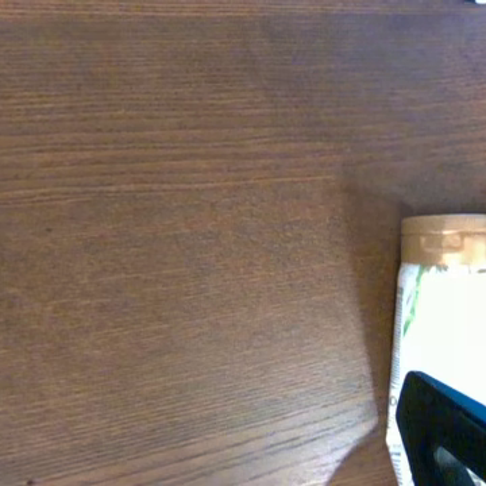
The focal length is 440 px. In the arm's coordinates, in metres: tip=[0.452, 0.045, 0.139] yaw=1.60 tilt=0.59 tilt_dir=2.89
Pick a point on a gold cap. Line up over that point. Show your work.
Gold cap: at (446, 238)
Where the gripper would land: (133, 333)
Offset right in the picture ≈ 0.165 m
Offset up in the picture ≈ 0.053 m
Picture right, in the arm's axes = (cos(yaw), sin(yaw)) = (cos(1.60), sin(1.60)) = (-0.029, 1.000)
Picture up, in the arm's axes = (-sin(yaw), cos(yaw)) = (-1.000, -0.029)
Move = offset right * picture right + offset up * picture up = 0.165 * (-0.029, 1.000) + 0.053 * (-1.000, -0.029) = (-0.058, 0.163) m
Target = tip + move = (0.452, 0.045) + (-0.058, 0.163) = (0.394, 0.208) m
Distance to move = sqrt((-0.058)^2 + 0.163^2) = 0.173 m
Already lined up (within 0.02 m)? 0.173 >= 0.02, so no
